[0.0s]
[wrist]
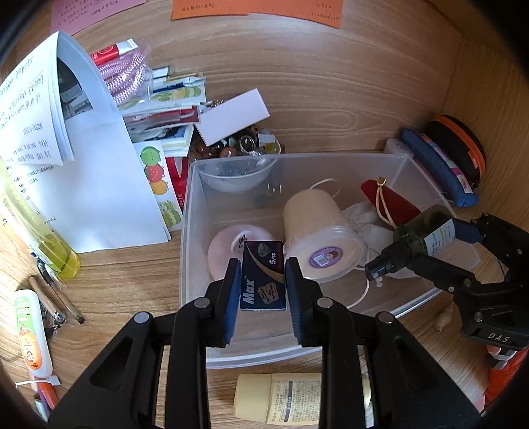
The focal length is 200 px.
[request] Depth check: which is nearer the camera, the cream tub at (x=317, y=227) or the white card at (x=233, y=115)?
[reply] the cream tub
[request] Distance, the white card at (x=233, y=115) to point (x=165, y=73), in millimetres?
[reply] approx. 85 mm
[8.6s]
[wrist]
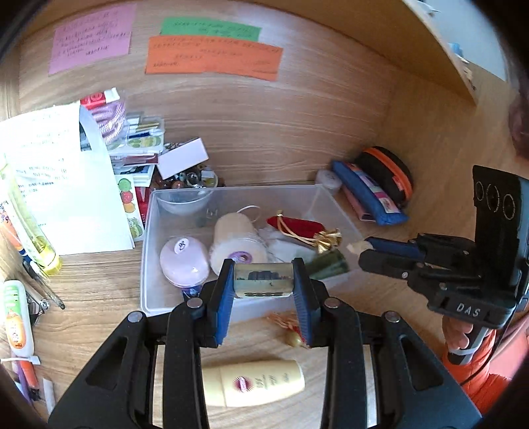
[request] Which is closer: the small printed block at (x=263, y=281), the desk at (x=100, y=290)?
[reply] the small printed block
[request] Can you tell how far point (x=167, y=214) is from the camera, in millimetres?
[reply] approx. 266 mm
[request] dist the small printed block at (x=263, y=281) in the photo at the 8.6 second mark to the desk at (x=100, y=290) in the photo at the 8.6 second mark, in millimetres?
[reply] approx. 230 mm
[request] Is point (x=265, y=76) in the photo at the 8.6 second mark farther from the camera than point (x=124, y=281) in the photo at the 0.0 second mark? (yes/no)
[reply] yes
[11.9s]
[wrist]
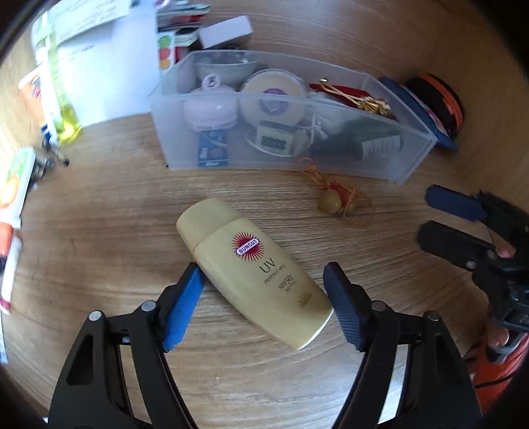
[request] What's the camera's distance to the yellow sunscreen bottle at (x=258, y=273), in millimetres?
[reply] approx. 100 mm
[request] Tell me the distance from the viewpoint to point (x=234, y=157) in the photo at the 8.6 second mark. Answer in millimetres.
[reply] approx. 365 mm
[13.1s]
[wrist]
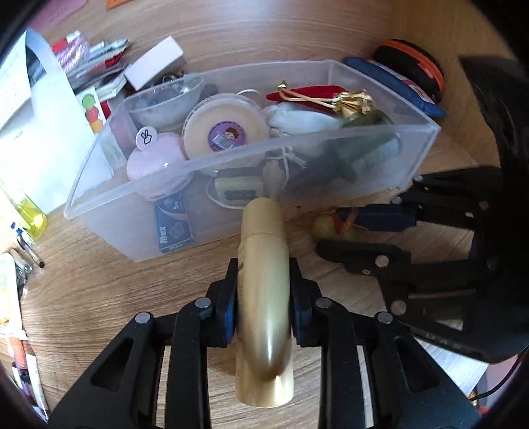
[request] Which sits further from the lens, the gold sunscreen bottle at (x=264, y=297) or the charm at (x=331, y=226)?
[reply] the charm
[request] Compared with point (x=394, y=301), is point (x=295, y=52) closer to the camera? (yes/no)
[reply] no
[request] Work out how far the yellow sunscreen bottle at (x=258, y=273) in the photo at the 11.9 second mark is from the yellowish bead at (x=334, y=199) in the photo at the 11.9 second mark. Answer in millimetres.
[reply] approx. 88 mm
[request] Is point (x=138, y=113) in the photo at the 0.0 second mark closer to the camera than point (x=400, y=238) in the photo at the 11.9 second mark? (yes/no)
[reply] yes
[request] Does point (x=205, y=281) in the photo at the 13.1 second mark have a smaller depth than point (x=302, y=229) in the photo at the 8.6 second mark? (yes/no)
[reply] yes
